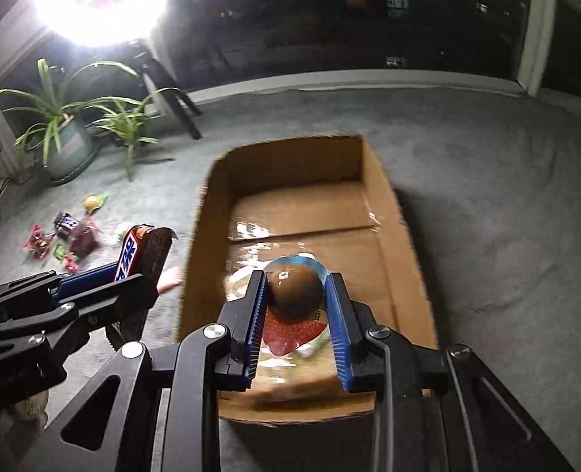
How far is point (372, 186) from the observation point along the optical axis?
0.899ft

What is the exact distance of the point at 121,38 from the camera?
27.2cm

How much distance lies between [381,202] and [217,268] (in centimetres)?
16.8

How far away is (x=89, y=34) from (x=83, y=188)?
0.285 meters

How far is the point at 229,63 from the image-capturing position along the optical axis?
47.0 cm

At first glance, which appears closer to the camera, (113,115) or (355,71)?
(113,115)

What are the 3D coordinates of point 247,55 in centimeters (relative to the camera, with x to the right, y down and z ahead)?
(-8.8, -36.1, 45.8)

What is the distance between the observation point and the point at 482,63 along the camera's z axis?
1.391 ft

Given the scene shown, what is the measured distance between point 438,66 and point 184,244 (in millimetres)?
612

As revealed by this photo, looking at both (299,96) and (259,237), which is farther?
(299,96)

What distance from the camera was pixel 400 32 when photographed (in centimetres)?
40.3

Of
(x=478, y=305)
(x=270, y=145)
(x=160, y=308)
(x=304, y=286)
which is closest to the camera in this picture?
(x=304, y=286)

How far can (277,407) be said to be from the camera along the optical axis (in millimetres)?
169

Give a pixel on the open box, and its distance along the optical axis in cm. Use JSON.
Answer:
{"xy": [398, 250], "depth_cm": 21.5}

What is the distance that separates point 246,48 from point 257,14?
77mm

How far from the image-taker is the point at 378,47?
43.7cm

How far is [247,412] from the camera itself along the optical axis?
157 mm

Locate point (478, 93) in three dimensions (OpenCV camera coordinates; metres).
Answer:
(0.415, -0.302, 0.430)
